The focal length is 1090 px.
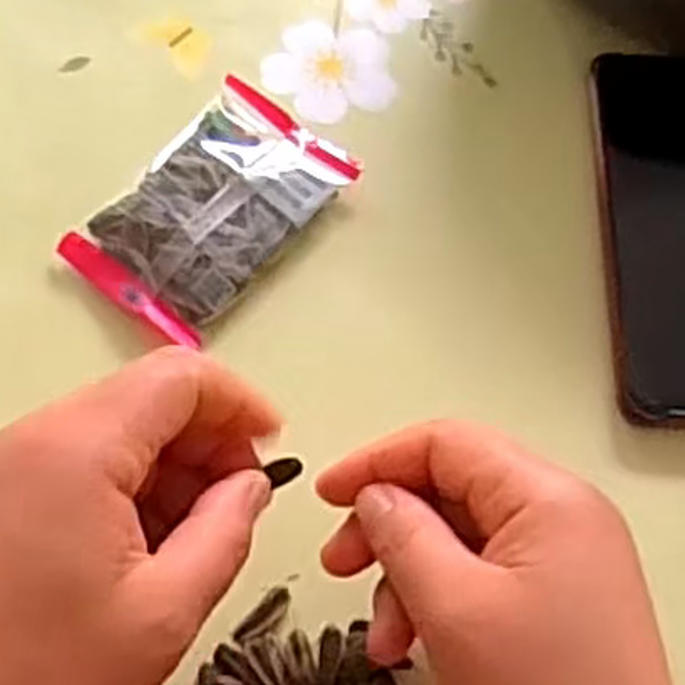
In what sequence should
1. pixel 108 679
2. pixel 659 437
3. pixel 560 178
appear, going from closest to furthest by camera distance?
pixel 108 679 → pixel 659 437 → pixel 560 178

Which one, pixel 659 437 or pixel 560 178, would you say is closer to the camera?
pixel 659 437

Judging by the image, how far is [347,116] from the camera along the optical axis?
452 millimetres

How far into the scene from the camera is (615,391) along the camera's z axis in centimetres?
40.5

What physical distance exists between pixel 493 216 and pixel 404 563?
0.178m

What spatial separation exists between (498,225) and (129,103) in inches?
6.33

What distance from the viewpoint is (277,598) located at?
36.6 centimetres

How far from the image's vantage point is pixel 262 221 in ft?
1.359

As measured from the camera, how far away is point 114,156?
0.437 m

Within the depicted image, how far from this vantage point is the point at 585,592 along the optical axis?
11.17 inches

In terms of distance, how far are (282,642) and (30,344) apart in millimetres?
142

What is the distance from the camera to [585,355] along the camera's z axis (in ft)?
1.348

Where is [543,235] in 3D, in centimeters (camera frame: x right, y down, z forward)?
(8.0, -4.3, 43.2)

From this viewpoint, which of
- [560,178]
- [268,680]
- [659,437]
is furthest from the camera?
[560,178]

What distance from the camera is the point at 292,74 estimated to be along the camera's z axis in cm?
45.9

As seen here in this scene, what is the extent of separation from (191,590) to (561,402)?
173 millimetres

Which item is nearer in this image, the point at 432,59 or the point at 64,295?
the point at 64,295

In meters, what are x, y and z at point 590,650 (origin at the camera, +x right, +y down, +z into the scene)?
(0.060, 0.075, 0.275)

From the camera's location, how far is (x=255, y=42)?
465mm

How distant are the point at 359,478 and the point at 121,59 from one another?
0.225 metres

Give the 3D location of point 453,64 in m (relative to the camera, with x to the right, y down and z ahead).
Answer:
(0.048, -0.121, 0.469)

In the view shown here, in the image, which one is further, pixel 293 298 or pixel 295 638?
pixel 293 298

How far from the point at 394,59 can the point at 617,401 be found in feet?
0.575
